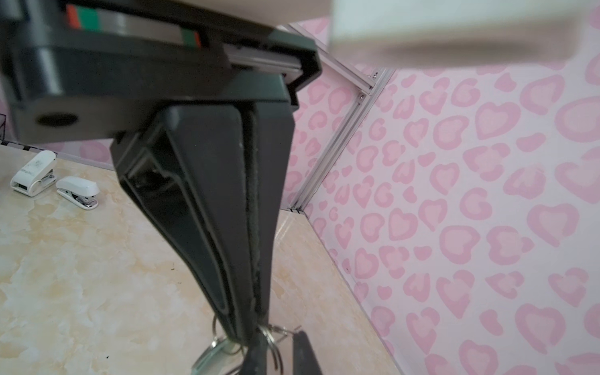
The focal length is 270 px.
Q1. how far is it the surface at (x=426, y=97) to the surface at (x=202, y=96)
A1. approximately 0.704m

Q2. The surface at (x=39, y=284) — depth?
A2. approximately 0.297m

Q3. Give the range difference of the surface at (x=460, y=188) relative to the surface at (x=80, y=333).
A3. approximately 0.286m

Q4. does the surface at (x=448, y=178) sit further than 0.8m away from the lens
Return a boolean.
A4. false

Q5. Can you tell me whether the surface at (x=426, y=97) or the surface at (x=202, y=96) is closer to the camera?
A5. the surface at (x=202, y=96)

